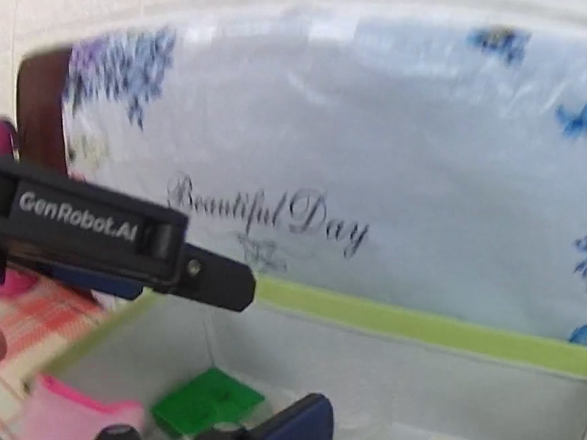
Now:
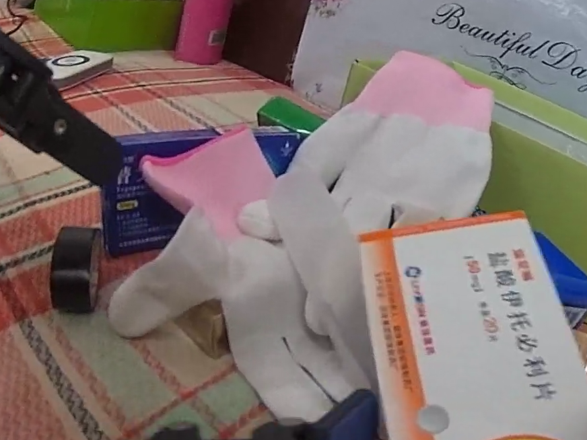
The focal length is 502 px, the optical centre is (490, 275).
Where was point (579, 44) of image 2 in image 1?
[323, 187]
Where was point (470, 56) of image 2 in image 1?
[217, 239]
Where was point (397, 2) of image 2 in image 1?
[132, 190]
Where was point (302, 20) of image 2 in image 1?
hidden
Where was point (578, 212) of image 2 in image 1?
out of view
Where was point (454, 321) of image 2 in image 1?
out of view
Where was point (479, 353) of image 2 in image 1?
out of view
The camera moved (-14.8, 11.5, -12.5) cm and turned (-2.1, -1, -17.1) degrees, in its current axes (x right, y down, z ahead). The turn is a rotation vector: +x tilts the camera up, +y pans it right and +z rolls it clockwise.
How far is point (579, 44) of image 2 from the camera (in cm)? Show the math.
In image 1: (323, 187)
Lens distortion: too large to triangulate
Estimated depth ~ 39.8 cm
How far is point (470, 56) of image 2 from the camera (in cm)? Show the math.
In image 1: (217, 239)
Lens distortion: too large to triangulate
Estimated depth ~ 43.6 cm
